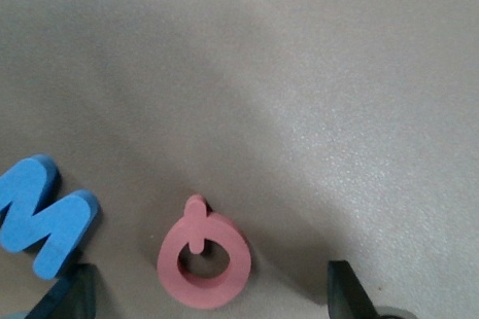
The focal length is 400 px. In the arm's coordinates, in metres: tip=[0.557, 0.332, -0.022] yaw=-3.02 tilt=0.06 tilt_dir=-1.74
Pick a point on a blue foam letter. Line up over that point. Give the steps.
Blue foam letter: at (20, 192)
Where the gripper would land: (211, 267)
Offset right in the image ~ -0.064 m
Offset up in the image ~ 0.038 m
Image right, in the arm's axes = (cos(yaw), sin(yaw)) = (cos(-3.02), sin(-3.02)) = (-0.993, -0.121)
Image up, in the arm's axes = (-sin(yaw), cos(yaw)) = (0.121, -0.993)
Move = offset right * image right + offset up * image up = -0.064 * (-0.993, -0.121) + 0.038 * (0.121, -0.993) = (0.068, -0.030) m
New position = tip + move = (0.557, 0.332) + (0.068, -0.030) = (0.625, 0.302) m
Length of the move = sqrt(0.068**2 + (-0.030)**2) = 0.074 m
Lined up to begin with (within 0.02 m)? 0.074 >= 0.02, so no
